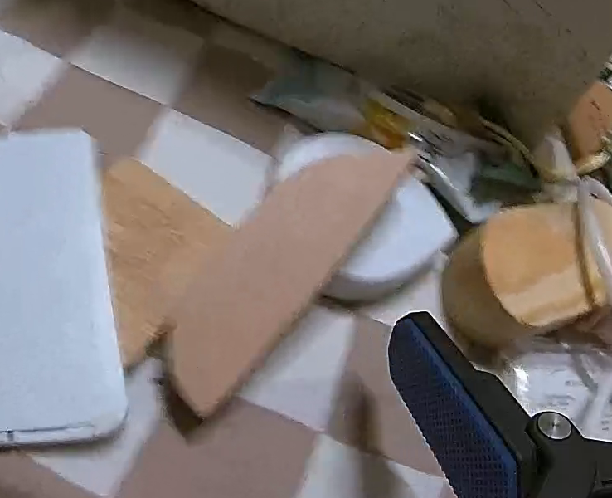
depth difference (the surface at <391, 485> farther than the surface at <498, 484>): 5 cm
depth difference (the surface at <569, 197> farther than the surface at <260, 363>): 6 cm
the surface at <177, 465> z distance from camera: 11 cm
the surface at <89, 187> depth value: 12 cm
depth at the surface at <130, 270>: 12 cm
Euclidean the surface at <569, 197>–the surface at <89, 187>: 18 cm
